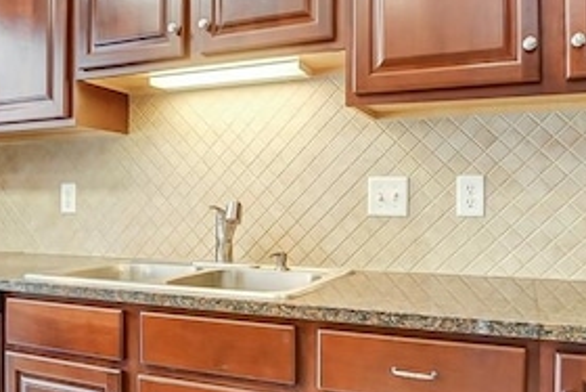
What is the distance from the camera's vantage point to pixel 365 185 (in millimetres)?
1963

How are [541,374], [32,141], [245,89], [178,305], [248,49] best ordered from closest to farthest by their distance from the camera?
[541,374]
[178,305]
[248,49]
[245,89]
[32,141]

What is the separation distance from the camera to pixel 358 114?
1.96 metres

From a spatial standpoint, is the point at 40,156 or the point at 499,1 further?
the point at 40,156

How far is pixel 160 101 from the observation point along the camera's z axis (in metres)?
2.25

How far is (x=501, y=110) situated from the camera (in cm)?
180

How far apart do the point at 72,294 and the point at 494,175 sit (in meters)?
1.33

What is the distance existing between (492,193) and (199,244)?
1.05 m

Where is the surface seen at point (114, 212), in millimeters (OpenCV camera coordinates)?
(-760, 70, 2342)

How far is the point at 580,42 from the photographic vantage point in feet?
4.78

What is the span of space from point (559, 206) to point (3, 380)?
5.82ft

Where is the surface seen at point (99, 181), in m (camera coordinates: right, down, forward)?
(-0.83, -0.06, 2.37)

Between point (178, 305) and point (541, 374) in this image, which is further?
point (178, 305)

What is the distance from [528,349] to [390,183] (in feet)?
2.66

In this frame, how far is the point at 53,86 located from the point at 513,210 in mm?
1614

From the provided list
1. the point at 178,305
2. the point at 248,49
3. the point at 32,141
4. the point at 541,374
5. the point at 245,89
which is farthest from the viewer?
the point at 32,141

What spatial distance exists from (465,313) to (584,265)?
68cm

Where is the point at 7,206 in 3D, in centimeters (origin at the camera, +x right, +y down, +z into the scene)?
(-135, 5, 257)

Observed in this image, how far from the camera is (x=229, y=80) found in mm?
2028

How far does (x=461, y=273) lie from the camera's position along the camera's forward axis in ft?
6.12

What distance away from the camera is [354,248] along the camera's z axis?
1972mm

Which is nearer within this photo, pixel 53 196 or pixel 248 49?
pixel 248 49

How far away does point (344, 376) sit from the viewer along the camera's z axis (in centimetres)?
133
